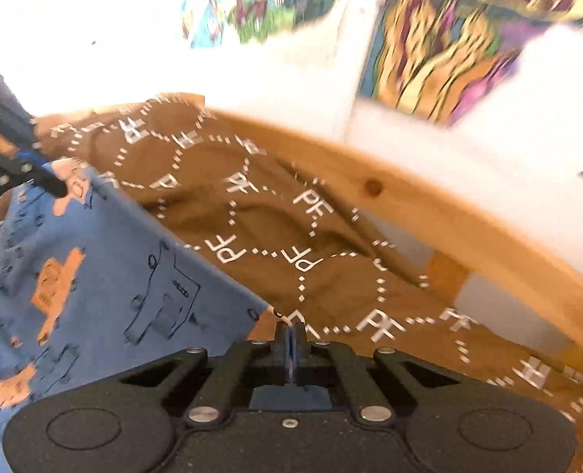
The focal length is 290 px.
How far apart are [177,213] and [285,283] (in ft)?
0.439

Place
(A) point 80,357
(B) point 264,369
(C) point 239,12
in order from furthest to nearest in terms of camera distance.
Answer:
(C) point 239,12 > (A) point 80,357 > (B) point 264,369

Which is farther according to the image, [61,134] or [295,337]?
[61,134]

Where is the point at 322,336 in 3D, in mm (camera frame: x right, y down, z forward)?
(28, 91, 254)

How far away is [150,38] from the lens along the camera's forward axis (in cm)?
71.3

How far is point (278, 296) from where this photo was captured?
0.268 metres

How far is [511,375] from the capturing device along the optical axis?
0.639ft

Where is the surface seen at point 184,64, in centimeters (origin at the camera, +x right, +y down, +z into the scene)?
(-27.1, -44.7, 62.1)

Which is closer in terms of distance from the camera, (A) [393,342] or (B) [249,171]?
(A) [393,342]

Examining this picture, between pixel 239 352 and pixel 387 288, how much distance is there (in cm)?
21.7

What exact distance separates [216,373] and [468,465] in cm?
6.6

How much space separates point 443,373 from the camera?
0.069m

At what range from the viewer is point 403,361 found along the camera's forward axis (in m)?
0.079

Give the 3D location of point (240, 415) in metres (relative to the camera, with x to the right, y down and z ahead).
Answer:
(-0.011, 0.038, 0.053)

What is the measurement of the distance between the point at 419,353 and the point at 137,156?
371 mm

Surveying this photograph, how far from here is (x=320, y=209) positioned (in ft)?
1.016

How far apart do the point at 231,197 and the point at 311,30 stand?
1.057 feet

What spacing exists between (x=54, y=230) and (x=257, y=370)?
0.272 m

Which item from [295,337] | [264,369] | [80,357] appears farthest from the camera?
[80,357]

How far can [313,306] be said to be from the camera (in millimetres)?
267

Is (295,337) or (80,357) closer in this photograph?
(295,337)

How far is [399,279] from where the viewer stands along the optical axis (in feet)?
0.919

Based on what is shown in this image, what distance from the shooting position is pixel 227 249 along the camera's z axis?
0.282 meters
